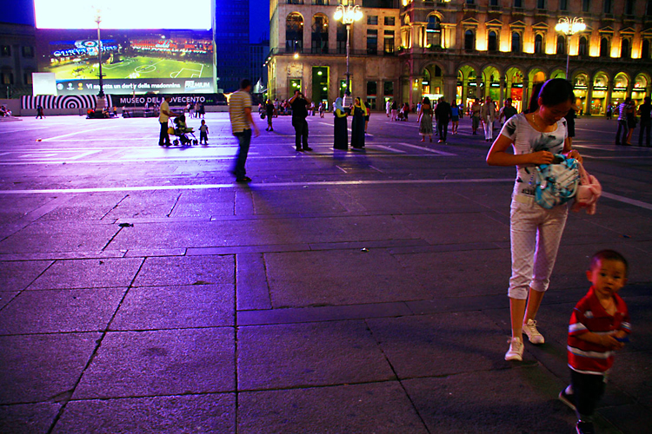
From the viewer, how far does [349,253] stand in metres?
5.49

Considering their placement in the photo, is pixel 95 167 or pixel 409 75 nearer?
pixel 95 167

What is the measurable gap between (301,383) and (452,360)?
98 centimetres

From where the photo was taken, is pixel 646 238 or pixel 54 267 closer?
pixel 54 267

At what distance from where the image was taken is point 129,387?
293 cm

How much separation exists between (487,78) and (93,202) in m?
73.2

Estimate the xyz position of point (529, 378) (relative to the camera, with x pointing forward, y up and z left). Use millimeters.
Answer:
(3061, -961, -1209)

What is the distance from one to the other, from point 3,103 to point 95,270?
202 feet

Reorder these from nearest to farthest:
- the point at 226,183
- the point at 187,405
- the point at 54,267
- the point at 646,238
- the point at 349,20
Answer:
1. the point at 187,405
2. the point at 54,267
3. the point at 646,238
4. the point at 226,183
5. the point at 349,20

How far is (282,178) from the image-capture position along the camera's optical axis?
10508mm

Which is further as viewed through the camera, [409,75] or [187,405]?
[409,75]

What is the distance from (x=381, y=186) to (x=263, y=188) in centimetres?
216

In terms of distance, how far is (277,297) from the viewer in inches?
168

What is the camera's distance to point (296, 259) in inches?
209

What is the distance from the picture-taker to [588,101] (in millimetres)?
73375

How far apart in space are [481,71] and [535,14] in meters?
11.4

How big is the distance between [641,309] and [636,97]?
3344 inches

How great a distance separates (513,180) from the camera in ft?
33.3

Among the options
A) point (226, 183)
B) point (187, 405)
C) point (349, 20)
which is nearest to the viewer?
point (187, 405)

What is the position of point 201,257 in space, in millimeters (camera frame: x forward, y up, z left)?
(5324, -417, 1287)

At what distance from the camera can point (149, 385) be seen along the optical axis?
116 inches

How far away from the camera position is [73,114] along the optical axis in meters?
57.3

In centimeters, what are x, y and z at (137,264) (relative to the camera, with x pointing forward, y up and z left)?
(512, -47, 187)
